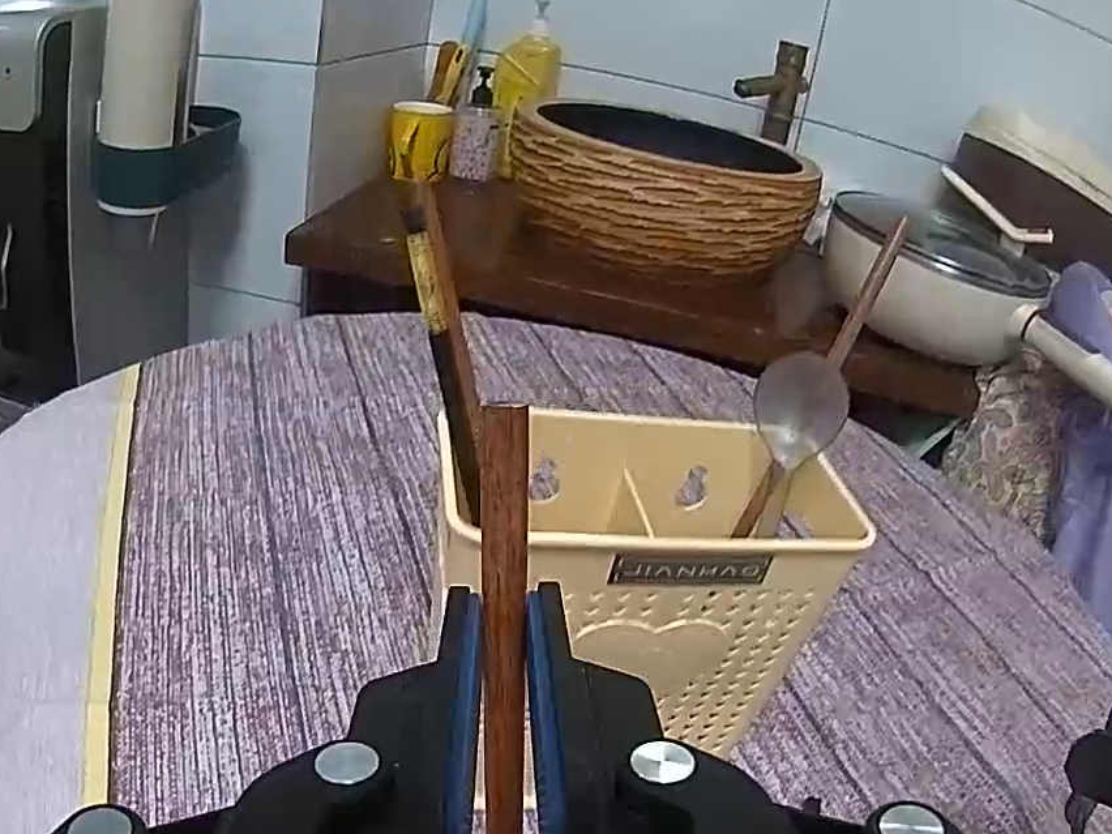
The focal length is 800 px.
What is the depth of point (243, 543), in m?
0.417
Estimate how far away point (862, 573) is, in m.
0.475
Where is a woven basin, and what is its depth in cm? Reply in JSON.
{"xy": [650, 191], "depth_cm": 78.8}
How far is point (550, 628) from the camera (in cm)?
10.2
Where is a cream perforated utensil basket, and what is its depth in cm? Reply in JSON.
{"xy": [636, 504], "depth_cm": 28.6}
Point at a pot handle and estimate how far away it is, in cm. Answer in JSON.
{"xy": [1093, 373], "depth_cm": 64.6}
